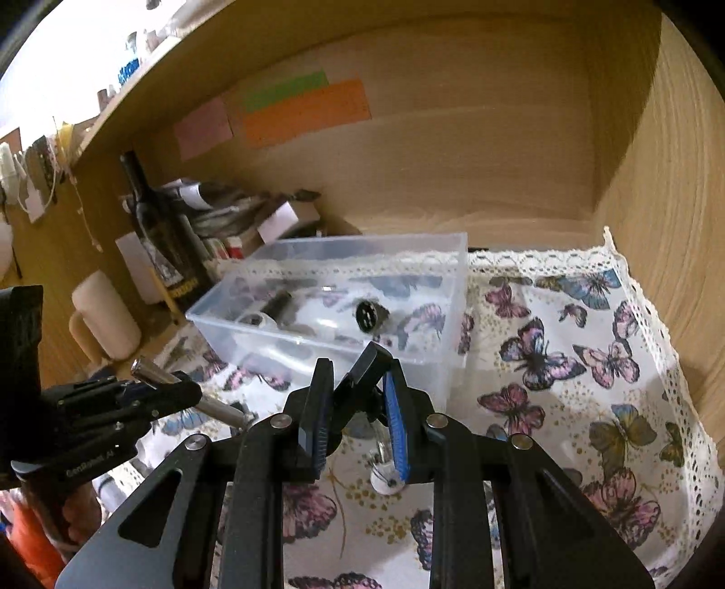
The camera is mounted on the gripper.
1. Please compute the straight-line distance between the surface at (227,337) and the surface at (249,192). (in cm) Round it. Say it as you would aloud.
thirty-one centimetres
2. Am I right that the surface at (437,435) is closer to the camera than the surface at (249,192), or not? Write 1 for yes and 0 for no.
1
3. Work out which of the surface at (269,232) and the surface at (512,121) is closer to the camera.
the surface at (512,121)
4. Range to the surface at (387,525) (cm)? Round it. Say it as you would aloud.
thirteen centimetres
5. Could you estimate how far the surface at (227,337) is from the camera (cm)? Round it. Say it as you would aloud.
twenty-four centimetres
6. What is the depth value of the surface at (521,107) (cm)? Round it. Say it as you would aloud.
twenty-four centimetres
